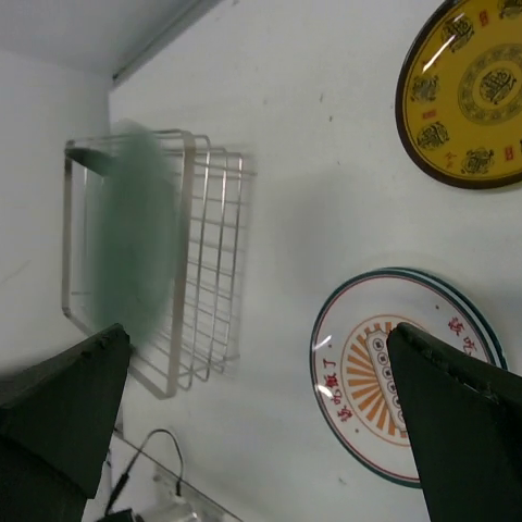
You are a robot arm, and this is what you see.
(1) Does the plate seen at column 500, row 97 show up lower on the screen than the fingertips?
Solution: No
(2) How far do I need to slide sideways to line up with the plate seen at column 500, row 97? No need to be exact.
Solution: Right: 17 centimeters
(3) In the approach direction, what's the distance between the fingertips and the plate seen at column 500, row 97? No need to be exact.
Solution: 20 centimeters
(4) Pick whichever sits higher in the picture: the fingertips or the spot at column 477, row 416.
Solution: The fingertips
